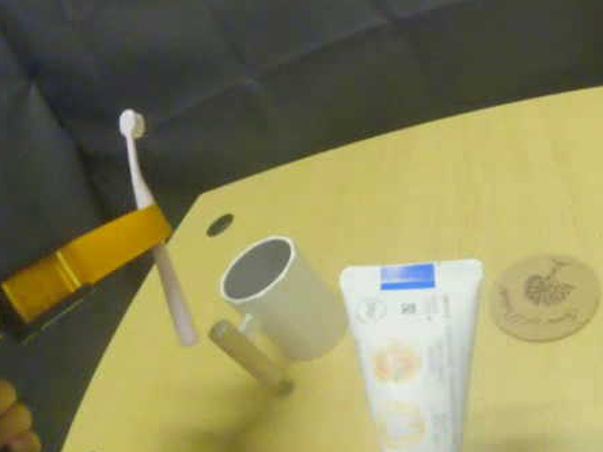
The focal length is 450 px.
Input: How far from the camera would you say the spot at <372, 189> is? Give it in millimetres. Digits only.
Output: 586
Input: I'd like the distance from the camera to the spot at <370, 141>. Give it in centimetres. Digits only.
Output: 72.0
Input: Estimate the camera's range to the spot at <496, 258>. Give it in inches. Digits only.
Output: 14.7
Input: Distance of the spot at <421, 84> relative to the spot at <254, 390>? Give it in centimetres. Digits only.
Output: 59.7
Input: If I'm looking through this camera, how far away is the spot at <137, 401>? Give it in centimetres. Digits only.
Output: 46.4
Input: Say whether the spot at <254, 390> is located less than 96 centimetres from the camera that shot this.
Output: yes
